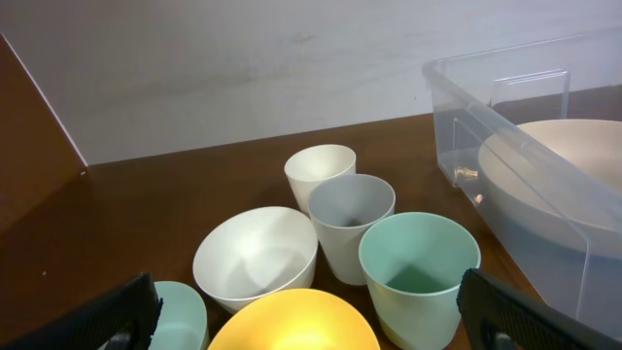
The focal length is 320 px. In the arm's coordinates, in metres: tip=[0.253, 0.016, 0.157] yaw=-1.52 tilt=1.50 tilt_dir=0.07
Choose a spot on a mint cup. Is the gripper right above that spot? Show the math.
Mint cup: at (418, 248)
Going straight down, the gripper lands: below the image
Error right in the image ≈ 0.066 m
Error up in the image ≈ 0.125 m
Image right, in the arm's axes = (cos(yaw), sin(yaw)) = (cos(-1.52), sin(-1.52)) = (0.051, -0.999)
Image up, in the arm's axes = (-sin(yaw), cos(yaw)) = (0.999, 0.051)
Move = error right * image right + error up * image up = 0.066 * (0.051, -0.999) + 0.125 * (0.999, 0.051) = (0.128, -0.060) m
Goal = tip + move = (0.253, 0.016) + (0.128, -0.060) = (0.381, -0.044) m
Length of the move = sqrt(0.128^2 + (-0.060)^2) = 0.141 m
Lined up (within 0.02 m)? 0.141 >= 0.02, so no
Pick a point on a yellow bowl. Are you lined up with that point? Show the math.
Yellow bowl: at (298, 319)
Going straight down, the gripper lands: below the image
Error right in the image ≈ -0.034 m
Error up in the image ≈ 0.090 m
Image right, in the arm's axes = (cos(yaw), sin(yaw)) = (cos(-1.52), sin(-1.52)) = (0.051, -0.999)
Image up, in the arm's axes = (-sin(yaw), cos(yaw)) = (0.999, 0.051)
Move = error right * image right + error up * image up = -0.034 * (0.051, -0.999) + 0.090 * (0.999, 0.051) = (0.088, 0.039) m
Goal = tip + move = (0.253, 0.016) + (0.088, 0.039) = (0.341, 0.055) m
Length of the move = sqrt(0.088^2 + 0.039^2) = 0.096 m
Lined up (within 0.02 m)? 0.096 >= 0.02, so no
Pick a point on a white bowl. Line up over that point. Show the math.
White bowl: at (258, 251)
Going straight down, the gripper lands: below the image
Error right in the image ≈ -0.091 m
Error up in the image ≈ 0.199 m
Image right, in the arm's axes = (cos(yaw), sin(yaw)) = (cos(-1.52), sin(-1.52)) = (0.051, -0.999)
Image up, in the arm's axes = (-sin(yaw), cos(yaw)) = (0.999, 0.051)
Move = error right * image right + error up * image up = -0.091 * (0.051, -0.999) + 0.199 * (0.999, 0.051) = (0.194, 0.101) m
Goal = tip + move = (0.253, 0.016) + (0.194, 0.101) = (0.447, 0.117) m
Length of the move = sqrt(0.194^2 + 0.101^2) = 0.219 m
Lined up before the move (within 0.02 m)? 0.219 >= 0.02, so no
